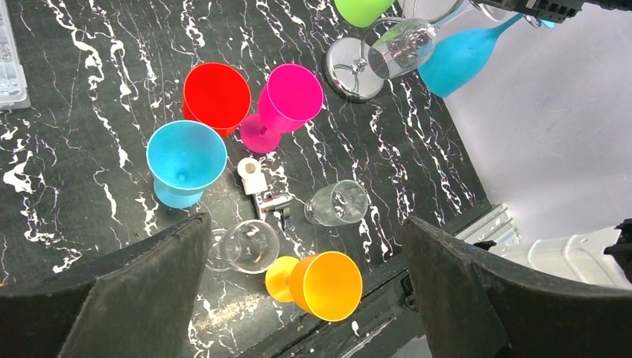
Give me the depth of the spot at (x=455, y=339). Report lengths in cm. Around 9.5 centimeters.
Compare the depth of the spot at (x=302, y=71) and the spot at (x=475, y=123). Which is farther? It would be the spot at (x=475, y=123).
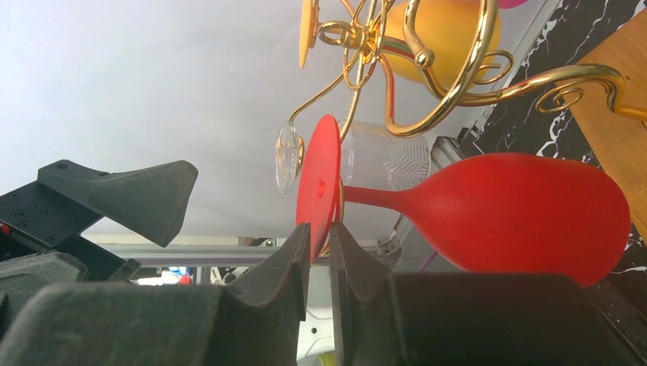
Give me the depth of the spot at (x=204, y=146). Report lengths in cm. Around 52.0 centimeters.
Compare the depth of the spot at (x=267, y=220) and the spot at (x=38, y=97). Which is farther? It would be the spot at (x=267, y=220).
